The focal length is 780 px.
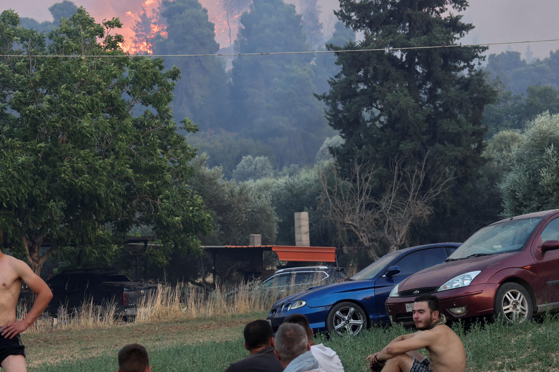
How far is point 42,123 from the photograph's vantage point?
80.3 feet

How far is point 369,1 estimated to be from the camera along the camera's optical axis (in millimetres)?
38847

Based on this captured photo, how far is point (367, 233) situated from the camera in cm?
3382

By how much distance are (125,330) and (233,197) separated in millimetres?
20084

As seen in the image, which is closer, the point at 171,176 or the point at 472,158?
the point at 171,176

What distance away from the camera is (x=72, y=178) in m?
23.4

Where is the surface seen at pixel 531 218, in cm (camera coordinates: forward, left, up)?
(1125, -364, -47)

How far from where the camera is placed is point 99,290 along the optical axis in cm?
2294

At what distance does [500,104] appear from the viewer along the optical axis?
75408 millimetres

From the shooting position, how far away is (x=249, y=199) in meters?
39.0

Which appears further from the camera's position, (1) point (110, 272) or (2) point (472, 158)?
(2) point (472, 158)

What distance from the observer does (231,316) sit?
20.3 meters

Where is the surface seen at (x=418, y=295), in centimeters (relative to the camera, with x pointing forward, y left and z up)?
(986, -177, -139)

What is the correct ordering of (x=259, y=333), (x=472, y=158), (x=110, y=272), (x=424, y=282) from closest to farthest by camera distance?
(x=259, y=333), (x=424, y=282), (x=110, y=272), (x=472, y=158)

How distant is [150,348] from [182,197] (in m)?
14.1

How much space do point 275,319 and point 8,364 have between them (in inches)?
289

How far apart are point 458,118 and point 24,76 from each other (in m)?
19.9

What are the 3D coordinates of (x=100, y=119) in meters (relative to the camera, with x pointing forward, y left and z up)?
(24.64, 5.71, 2.12)

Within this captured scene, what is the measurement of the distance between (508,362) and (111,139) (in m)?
19.8

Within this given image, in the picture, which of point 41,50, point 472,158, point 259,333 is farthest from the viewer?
point 472,158

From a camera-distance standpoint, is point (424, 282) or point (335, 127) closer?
point (424, 282)

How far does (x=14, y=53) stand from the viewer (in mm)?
28931

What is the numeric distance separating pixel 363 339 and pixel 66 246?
1883cm
